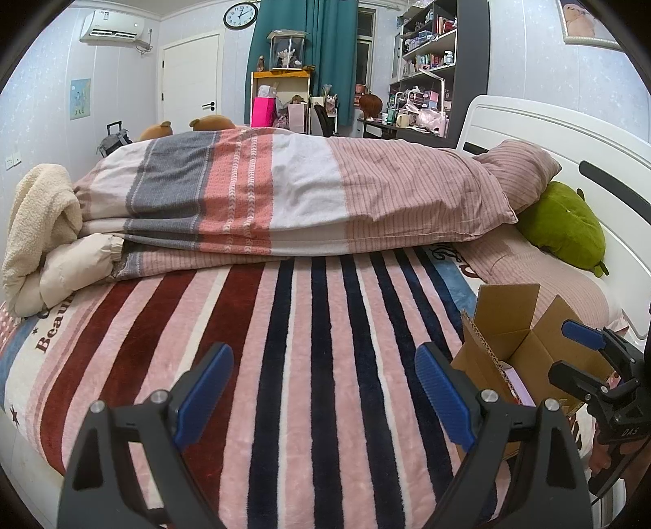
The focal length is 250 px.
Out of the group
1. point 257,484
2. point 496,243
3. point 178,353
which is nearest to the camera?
point 257,484

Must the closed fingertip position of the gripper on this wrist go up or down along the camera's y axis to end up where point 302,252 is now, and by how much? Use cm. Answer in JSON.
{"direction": "up", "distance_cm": 8.4}

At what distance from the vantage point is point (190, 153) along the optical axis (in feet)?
1.634

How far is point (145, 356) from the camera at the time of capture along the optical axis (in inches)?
12.00

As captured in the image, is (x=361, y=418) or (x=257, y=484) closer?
(x=257, y=484)

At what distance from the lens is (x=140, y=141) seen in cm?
47.6

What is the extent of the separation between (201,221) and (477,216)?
2.057ft

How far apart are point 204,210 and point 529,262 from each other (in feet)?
2.544

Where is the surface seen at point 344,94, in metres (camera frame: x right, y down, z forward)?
(0.212, -1.941, 2.166)

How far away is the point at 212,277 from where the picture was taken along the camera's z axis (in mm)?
481

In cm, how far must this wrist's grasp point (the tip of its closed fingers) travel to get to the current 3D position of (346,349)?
25.5

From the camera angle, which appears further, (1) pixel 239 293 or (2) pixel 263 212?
(2) pixel 263 212

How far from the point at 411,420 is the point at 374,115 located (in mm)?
2357

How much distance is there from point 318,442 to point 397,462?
101 mm

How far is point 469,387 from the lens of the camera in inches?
2.96

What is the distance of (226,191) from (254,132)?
0.740ft

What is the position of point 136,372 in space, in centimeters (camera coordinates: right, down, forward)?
(-28.4, 14.8, 27.8)

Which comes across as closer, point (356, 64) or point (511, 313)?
point (511, 313)

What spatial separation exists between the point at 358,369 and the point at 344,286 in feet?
0.635

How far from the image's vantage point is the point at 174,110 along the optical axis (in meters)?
2.190

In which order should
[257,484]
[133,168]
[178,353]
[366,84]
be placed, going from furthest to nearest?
[366,84] > [133,168] > [178,353] > [257,484]

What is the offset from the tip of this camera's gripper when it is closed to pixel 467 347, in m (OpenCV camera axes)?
(0.163, 0.047, 0.112)

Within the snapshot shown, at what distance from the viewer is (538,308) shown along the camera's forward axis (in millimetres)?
364

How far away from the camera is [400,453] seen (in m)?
0.238

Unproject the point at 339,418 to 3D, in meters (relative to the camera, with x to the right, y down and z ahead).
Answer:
(0.019, 0.181, 0.279)

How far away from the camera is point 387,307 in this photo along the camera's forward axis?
1.483 feet

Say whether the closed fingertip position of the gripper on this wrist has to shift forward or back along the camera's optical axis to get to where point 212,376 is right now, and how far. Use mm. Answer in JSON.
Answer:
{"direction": "back", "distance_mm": 40}
